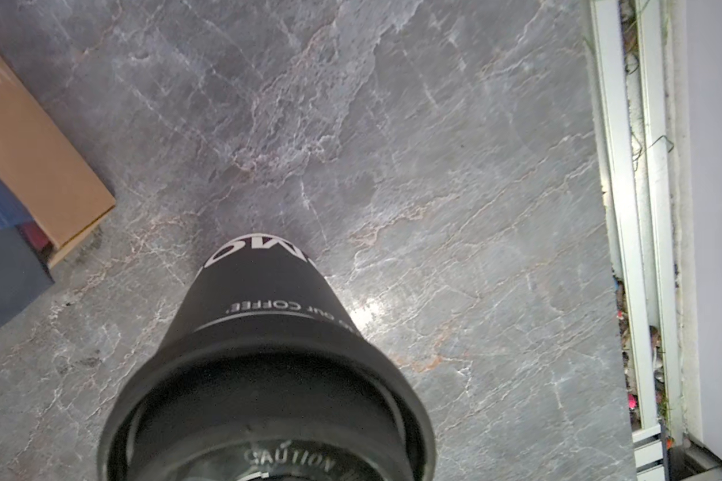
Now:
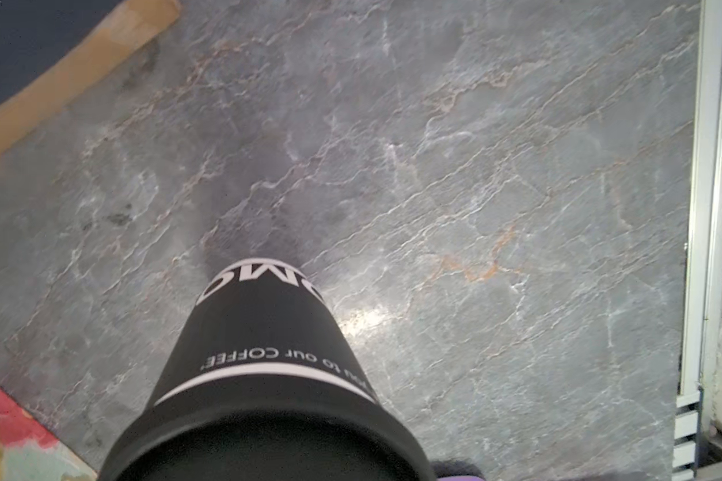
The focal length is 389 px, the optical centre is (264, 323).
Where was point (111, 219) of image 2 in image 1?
[83, 363]
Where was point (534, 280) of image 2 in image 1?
[478, 364]
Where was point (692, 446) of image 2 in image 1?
[661, 469]
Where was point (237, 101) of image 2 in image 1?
[179, 261]
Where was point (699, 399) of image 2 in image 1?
[661, 429]
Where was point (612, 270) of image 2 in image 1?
[551, 348]
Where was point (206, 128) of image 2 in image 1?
[155, 284]
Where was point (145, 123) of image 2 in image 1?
[100, 288]
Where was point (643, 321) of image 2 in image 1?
[589, 384]
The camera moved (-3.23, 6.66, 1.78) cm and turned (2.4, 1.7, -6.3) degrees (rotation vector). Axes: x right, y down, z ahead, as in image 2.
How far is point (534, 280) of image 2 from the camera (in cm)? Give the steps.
Match in image 1: (478, 364)
Lens distortion: small
Corrected for the turn = (478, 364) rotated by (-2.4, -1.7, 6.3) degrees = (458, 402)
Disparity in y = 402 - 280 = 122 px
Pixels from centre = 402 - 323 = 79 px
Depth = (focal length * move down - pixels from centre * move ahead) / disparity = (389 * 6.66 - 79 * 1.78) / 122 = (2590.74 - 140.62) / 122 = 2450.12 / 122 = 20.1 cm
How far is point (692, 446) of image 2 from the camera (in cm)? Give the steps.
Match in image 1: (661, 469)
Lens distortion: small, but non-square pixels can throw off triangulation
Depth by eye: about 28.9 cm
